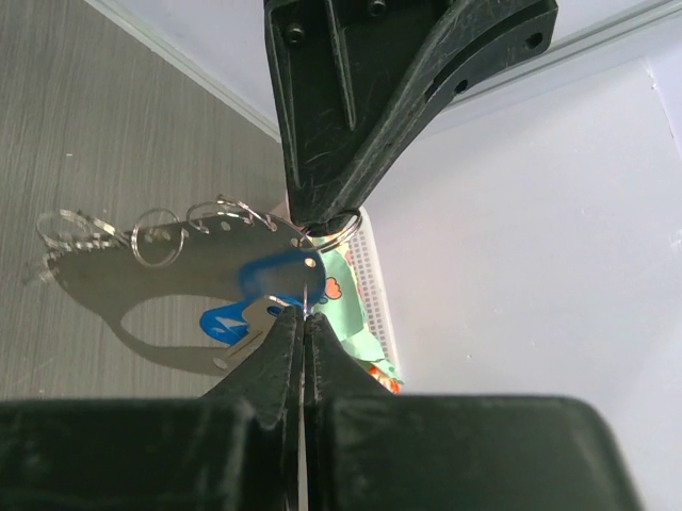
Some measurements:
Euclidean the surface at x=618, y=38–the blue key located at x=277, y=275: 87 cm
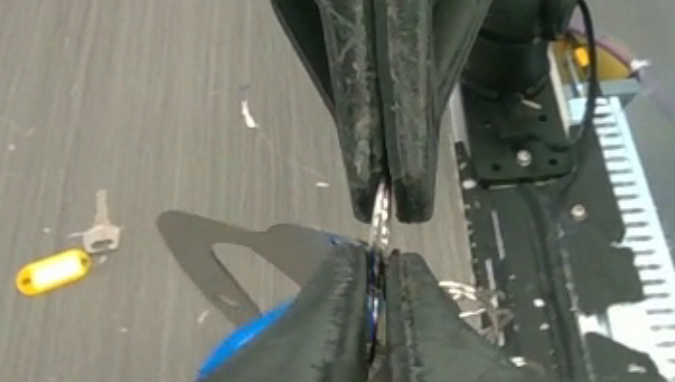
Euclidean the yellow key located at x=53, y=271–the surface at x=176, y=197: 10 cm
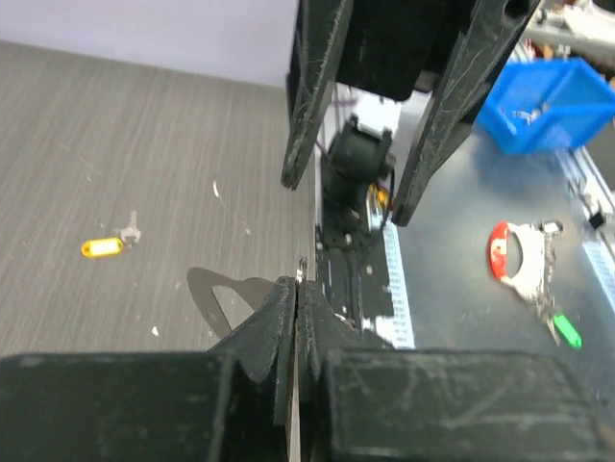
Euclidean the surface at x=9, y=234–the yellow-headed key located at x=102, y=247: 12 cm
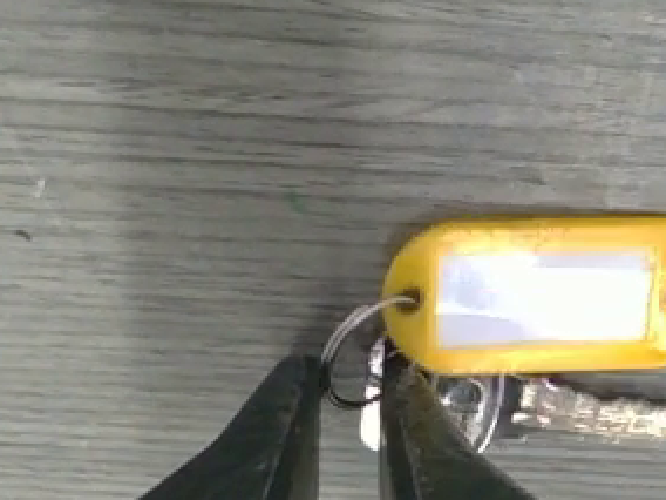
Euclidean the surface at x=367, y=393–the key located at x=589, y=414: 3 cm
